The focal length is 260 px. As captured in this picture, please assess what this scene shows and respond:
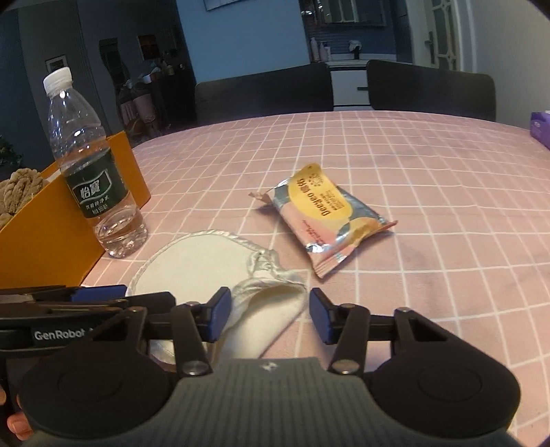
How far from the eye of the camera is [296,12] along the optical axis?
4.196 feet

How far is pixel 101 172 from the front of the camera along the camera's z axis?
0.700ft

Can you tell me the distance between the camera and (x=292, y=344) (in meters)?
0.16

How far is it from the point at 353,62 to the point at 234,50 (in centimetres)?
93.8

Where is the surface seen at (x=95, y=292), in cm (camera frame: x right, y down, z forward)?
(-14.7, 4.9, 17.4)

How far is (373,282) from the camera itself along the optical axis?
18.8 cm

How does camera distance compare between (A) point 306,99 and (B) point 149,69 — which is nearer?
(A) point 306,99

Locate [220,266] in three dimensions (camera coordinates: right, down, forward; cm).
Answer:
(-4.4, 2.9, 21.8)

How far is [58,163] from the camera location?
0.19 m

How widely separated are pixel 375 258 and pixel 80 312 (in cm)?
21.8

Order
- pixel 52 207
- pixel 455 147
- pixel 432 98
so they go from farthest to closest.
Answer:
pixel 432 98 > pixel 455 147 > pixel 52 207

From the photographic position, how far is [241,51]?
153.0 centimetres

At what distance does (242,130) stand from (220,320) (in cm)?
52.9

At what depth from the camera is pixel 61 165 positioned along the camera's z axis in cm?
18.6

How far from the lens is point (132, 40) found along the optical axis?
2.13 metres

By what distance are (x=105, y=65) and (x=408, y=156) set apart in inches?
118.62

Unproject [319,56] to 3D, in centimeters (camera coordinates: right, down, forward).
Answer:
(41.1, -153.4, 181.7)

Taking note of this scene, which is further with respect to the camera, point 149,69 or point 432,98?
point 149,69

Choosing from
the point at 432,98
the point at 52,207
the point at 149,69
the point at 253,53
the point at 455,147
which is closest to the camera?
the point at 52,207

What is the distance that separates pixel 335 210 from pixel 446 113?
0.62m

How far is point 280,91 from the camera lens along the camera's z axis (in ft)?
2.07

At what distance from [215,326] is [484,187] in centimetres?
35.9

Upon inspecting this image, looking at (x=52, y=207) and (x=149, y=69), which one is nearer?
(x=52, y=207)
